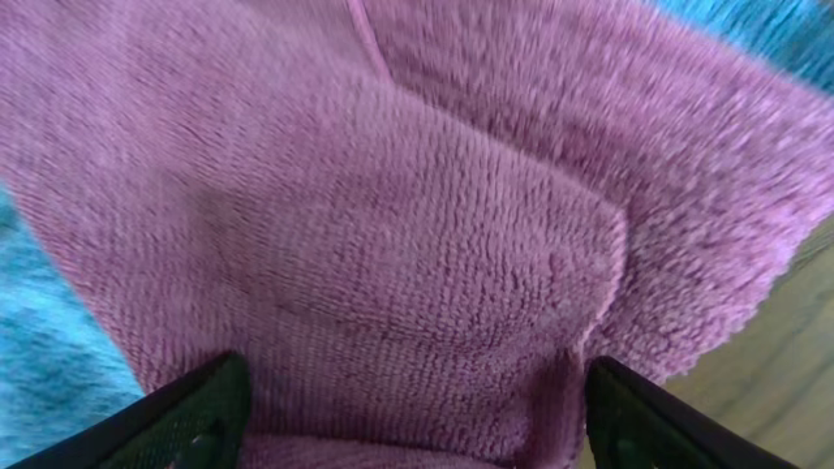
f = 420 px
How far left or right of the fingertips is the pink-purple cloth at <430, 197> (centimeters)?
Answer:
right by 0.4 cm
up or down, end-effector frame, gripper line to the pink-purple cloth at <430, 197>, how far
(in centimeters)
Answer:
up by 3.9 cm
Forward gap along the gripper's pointing direction between gripper tips and the pink-purple cloth at <430, 197> (centimeters)?
Answer:
1.7 cm
